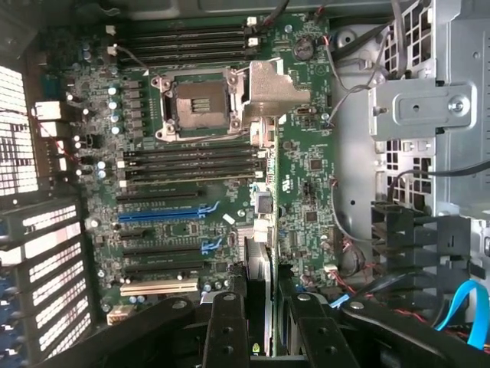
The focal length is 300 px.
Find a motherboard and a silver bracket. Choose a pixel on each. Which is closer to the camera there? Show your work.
Motherboard: at (203, 137), depth ~ 33.1 cm
Silver bracket: at (407, 109), depth ~ 25.4 cm
Comparison: 25.4 < 33.1
Closer to the camera: silver bracket
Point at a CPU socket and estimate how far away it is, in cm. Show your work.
Pixel: (200, 100)
Edges: (161, 107), (241, 101)
Size in pixels = sqrt((241 - 161)**2 + (107 - 101)**2) = 80 px
Physical size ~ 8.6 cm
Depth = focal length * physical size / size in pixels = 300 * 8.6 / 80 = 32.2 cm
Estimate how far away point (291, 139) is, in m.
0.335
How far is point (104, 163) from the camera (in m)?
0.325
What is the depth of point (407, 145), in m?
0.302
